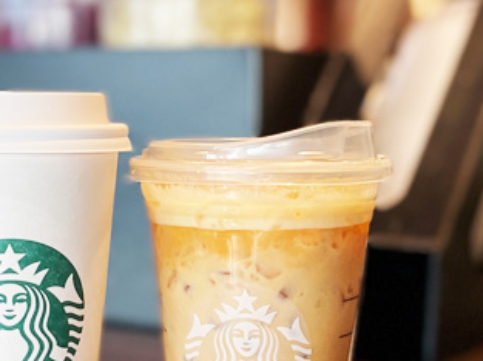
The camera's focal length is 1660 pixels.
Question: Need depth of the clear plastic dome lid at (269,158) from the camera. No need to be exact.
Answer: 611 mm

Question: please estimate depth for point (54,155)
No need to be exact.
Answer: 578 mm

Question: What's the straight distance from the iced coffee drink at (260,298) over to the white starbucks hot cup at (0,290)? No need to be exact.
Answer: 99 mm

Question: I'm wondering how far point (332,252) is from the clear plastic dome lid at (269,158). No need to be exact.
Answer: 43 mm

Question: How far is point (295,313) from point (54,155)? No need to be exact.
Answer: 110 mm

